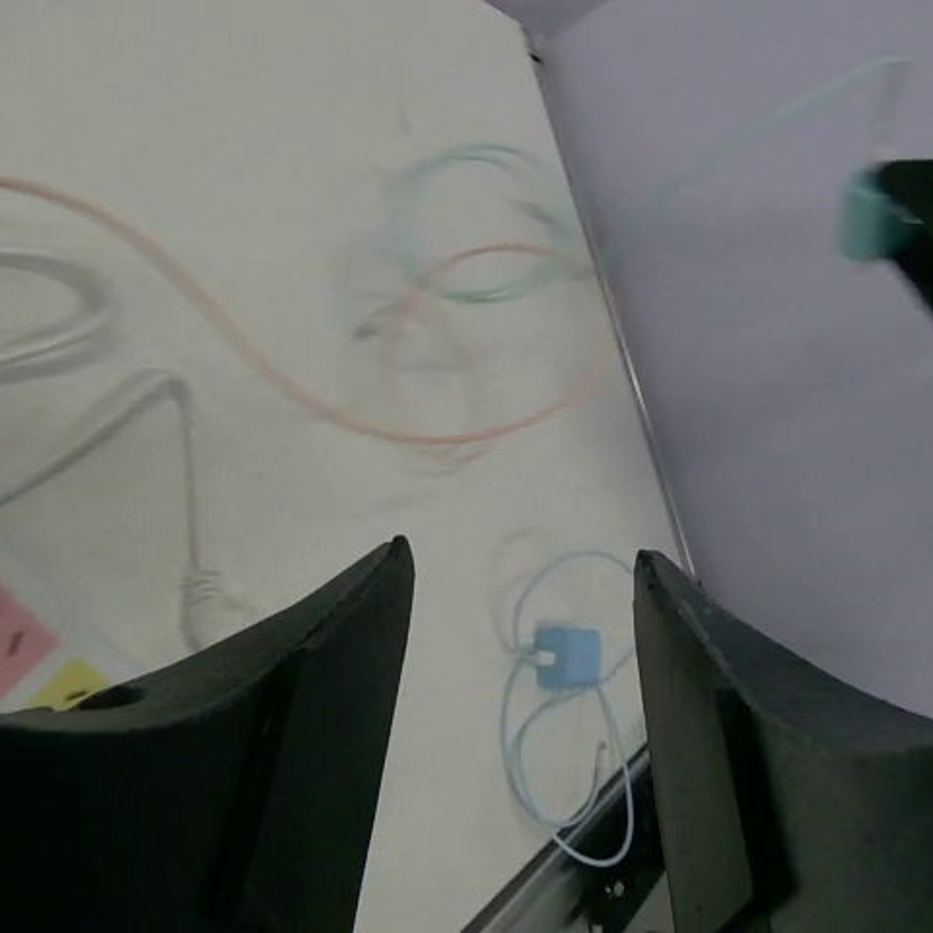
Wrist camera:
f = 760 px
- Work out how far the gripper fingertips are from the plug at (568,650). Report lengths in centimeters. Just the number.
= 40.4
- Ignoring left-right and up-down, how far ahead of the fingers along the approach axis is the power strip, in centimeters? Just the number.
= 3.3
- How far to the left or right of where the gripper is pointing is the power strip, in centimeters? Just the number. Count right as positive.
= -18.0
